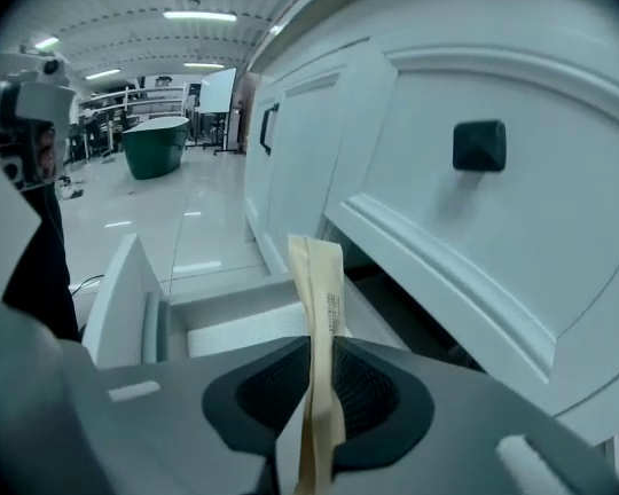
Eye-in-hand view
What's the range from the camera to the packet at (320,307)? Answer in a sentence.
The depth is 11.4 centimetres.

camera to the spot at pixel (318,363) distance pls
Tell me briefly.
Somewhere near 10.4 centimetres.

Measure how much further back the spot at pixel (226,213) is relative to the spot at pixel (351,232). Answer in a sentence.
I'd say 84.9 centimetres.

